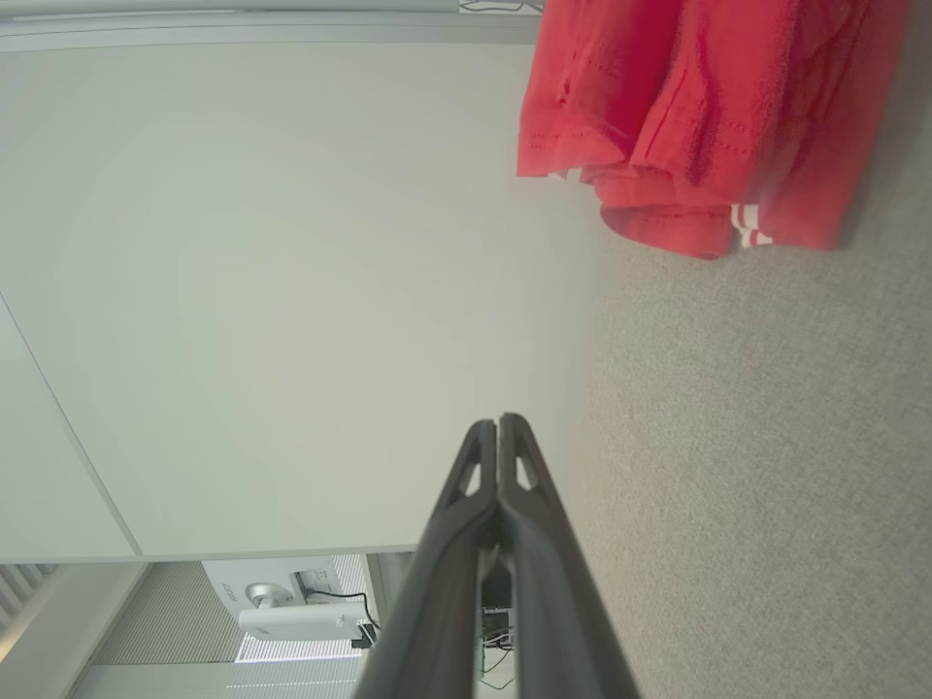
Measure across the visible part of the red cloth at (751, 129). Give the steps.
Real span ~ 14.6 cm
Endpoints: (521, 129), (877, 129)
Apparent span = 877 - 521 = 356 px
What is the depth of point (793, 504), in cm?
17.9
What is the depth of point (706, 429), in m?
0.236
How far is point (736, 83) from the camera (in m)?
0.135
